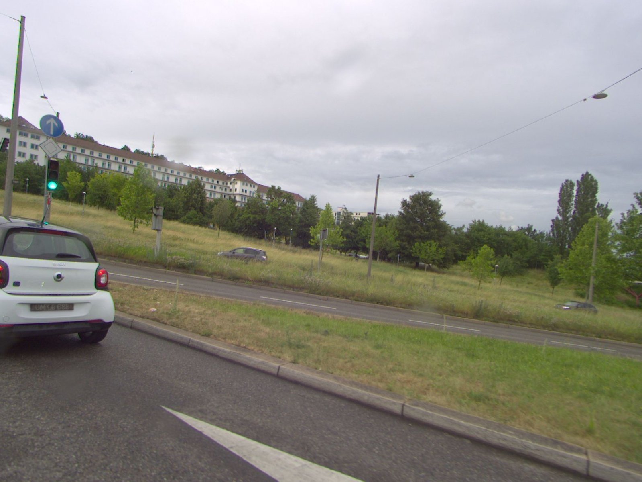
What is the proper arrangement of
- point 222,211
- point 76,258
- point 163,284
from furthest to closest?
point 222,211 → point 163,284 → point 76,258

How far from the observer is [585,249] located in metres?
51.1

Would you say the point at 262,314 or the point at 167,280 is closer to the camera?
the point at 262,314

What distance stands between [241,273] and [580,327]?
18001mm

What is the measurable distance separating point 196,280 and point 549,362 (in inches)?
550

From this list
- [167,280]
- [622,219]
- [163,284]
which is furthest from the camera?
[622,219]

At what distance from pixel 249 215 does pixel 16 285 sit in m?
76.3

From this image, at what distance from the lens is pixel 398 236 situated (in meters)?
78.1

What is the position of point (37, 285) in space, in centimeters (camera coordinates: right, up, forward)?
(-316, -48, 421)

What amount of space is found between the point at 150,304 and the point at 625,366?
37.0 ft

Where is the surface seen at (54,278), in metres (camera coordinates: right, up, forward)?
(-3.06, -0.41, 4.36)

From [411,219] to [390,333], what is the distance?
6841cm

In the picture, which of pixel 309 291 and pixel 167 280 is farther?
pixel 309 291

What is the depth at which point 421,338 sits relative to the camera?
9.17 metres

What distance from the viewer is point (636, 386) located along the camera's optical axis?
6865 millimetres

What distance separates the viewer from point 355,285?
21.4 meters

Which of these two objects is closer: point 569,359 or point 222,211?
point 569,359

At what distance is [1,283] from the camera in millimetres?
3997

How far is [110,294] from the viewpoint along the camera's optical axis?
199 inches

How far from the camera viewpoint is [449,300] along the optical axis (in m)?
21.3

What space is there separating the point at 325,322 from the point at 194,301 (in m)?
3.44

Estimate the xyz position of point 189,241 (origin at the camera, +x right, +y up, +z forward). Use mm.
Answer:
(-15891, -13, 46851)

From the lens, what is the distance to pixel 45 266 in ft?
14.2
